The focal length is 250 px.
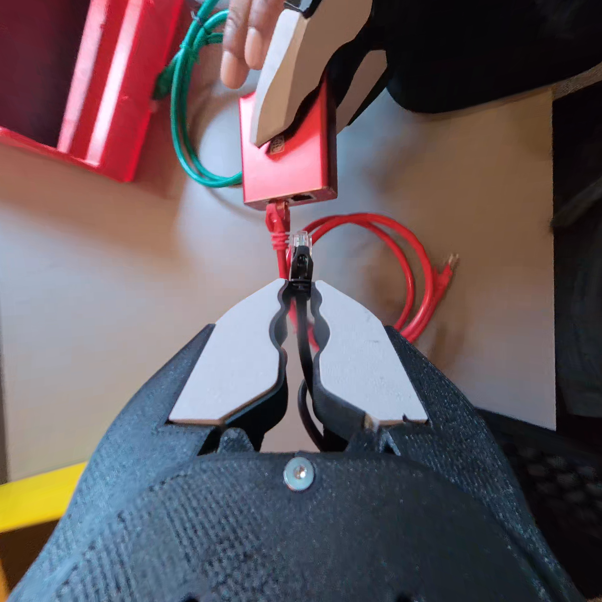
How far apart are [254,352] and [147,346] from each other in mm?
232

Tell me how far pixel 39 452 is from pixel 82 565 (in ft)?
1.239

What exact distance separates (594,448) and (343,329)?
0.270 m

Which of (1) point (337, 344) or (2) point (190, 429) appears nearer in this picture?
(2) point (190, 429)

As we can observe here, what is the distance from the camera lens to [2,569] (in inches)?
7.67

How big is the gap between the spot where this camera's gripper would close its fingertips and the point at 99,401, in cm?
27.7

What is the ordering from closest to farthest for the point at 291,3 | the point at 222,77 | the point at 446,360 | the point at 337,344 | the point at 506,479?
the point at 506,479
the point at 337,344
the point at 291,3
the point at 222,77
the point at 446,360

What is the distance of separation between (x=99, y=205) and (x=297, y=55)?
25.8 cm

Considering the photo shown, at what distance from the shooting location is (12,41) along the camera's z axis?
0.208 m

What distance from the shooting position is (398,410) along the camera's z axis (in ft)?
0.216

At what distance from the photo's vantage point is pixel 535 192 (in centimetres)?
21.0

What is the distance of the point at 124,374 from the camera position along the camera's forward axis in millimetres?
266

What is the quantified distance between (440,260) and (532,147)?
0.115 m

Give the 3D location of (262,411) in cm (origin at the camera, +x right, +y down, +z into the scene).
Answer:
(-1.0, 3.0, 6.9)

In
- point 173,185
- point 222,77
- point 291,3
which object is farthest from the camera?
point 173,185

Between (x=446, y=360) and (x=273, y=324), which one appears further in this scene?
(x=446, y=360)

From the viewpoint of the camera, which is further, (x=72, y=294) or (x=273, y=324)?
(x=72, y=294)

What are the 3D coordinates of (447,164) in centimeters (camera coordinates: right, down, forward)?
(12.7, -11.8, 21.8)

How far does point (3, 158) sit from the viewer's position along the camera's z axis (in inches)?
10.94

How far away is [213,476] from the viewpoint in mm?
49

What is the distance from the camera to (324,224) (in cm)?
20.1

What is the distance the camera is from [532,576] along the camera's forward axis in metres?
0.039

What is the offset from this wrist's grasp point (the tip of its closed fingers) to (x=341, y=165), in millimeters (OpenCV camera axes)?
(37, -115, 86)

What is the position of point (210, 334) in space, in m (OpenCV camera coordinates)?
(-0.032, 0.012, 0.090)

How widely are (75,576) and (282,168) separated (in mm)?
160

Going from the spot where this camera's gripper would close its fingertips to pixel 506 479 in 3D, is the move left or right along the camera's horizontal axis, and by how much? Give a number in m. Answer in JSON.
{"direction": "right", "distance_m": 0.043}

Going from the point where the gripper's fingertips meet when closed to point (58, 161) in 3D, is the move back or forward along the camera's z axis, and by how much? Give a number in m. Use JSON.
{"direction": "forward", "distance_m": 0.125}
